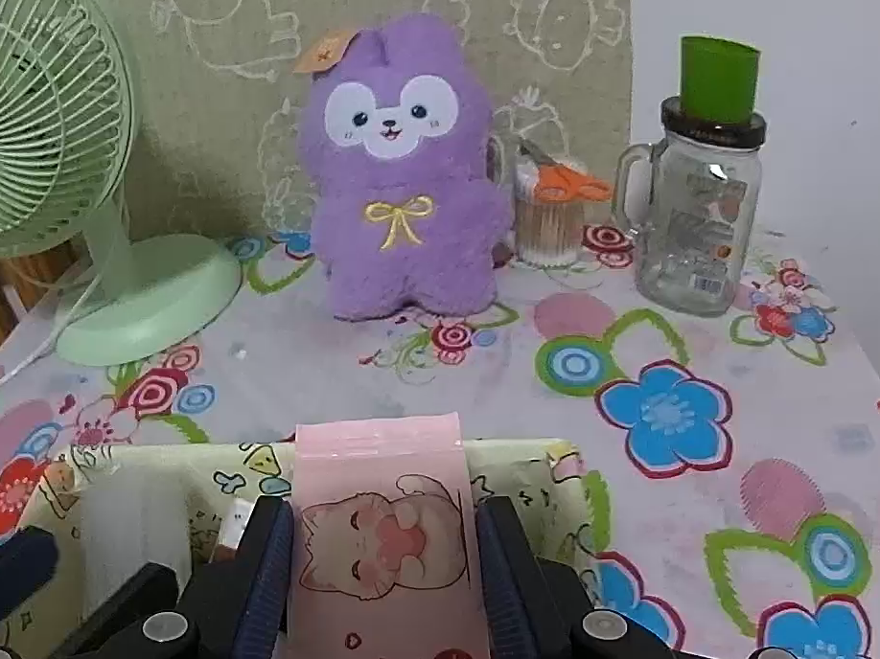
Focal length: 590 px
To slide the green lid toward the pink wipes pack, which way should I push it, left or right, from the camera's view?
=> left
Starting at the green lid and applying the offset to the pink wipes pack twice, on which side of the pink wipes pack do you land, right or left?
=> left
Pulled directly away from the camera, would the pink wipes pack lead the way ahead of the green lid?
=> no
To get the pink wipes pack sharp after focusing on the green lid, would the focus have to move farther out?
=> no
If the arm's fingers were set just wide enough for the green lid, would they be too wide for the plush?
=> no
